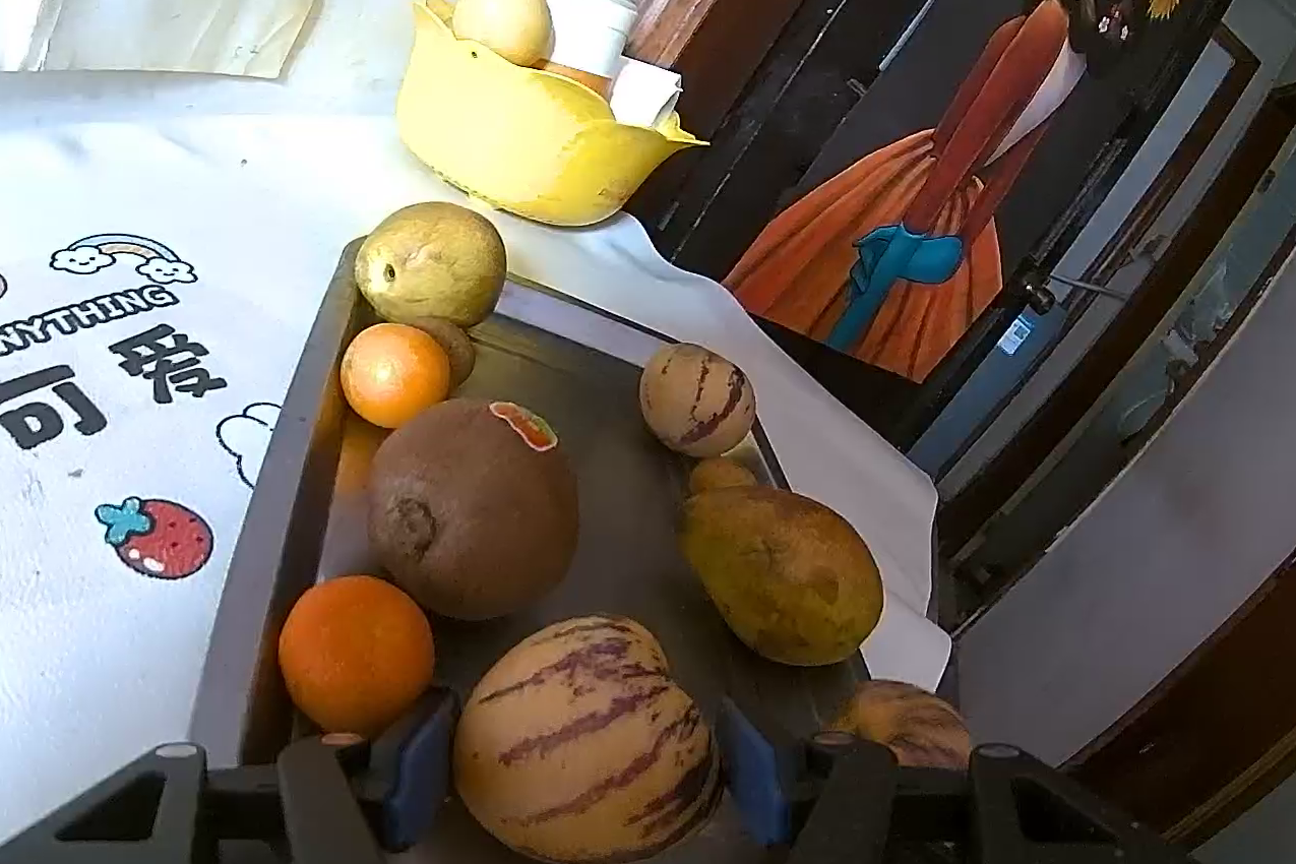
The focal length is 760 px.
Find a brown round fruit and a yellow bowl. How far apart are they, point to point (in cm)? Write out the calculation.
Brown round fruit: pixel (580, 752), depth ≈ 11.9 cm
Yellow bowl: pixel (530, 142), depth ≈ 39.2 cm
Offset in the image plane ≈ 25.8 cm
Depth offset = 39.2 − 11.9 = 27.3 cm
Total distance = √(offset in the image plane² + depth offset²) = √(25.8² + 27.3²) = 37.6 cm
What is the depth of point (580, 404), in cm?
31.6
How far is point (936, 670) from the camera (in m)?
0.298
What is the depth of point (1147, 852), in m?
0.059
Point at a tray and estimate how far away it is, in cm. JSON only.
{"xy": [553, 353], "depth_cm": 33.6}
